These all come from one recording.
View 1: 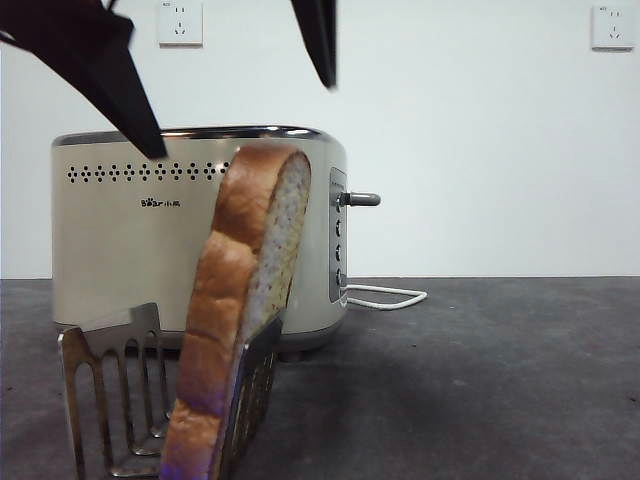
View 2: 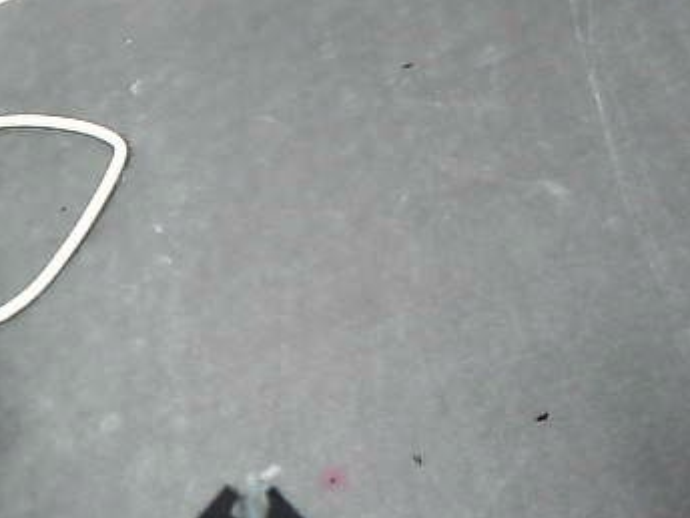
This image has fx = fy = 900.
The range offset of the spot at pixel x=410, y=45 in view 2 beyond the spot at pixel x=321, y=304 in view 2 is 106 mm.
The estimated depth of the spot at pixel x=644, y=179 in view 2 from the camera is 428 mm.
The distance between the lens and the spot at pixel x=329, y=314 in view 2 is 433 mm.
